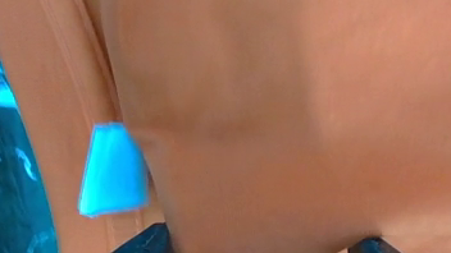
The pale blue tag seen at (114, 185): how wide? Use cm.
1.7 cm

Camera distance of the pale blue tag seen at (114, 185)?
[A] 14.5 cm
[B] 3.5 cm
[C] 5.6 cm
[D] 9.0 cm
[A]

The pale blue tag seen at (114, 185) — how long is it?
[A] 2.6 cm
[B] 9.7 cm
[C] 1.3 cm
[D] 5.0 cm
[A]

